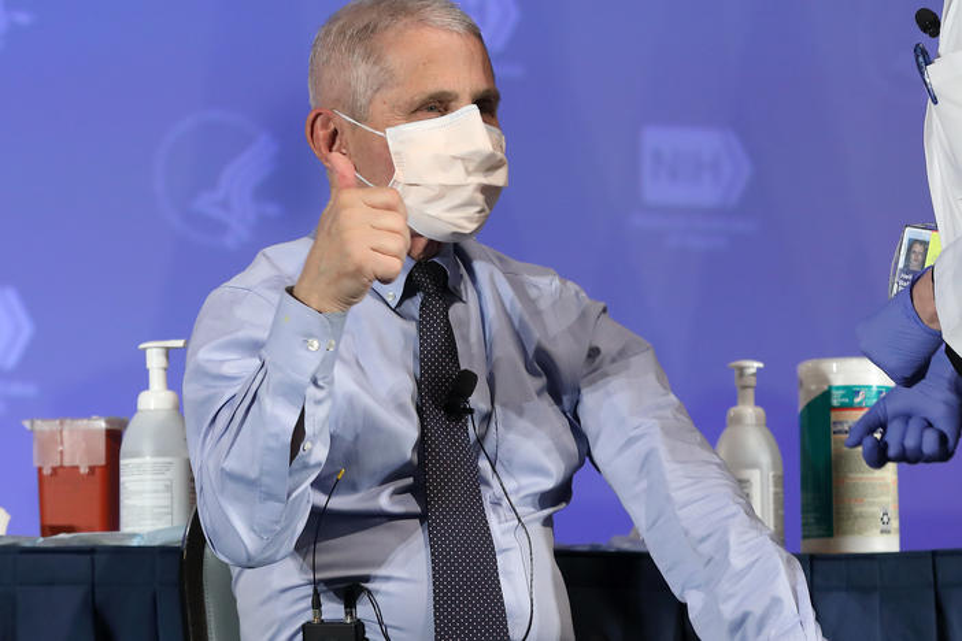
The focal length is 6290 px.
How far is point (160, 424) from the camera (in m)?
7.158
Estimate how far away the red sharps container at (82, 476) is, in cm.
724.9
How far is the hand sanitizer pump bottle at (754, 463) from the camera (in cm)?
721.5
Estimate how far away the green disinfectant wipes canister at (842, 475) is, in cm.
718.4
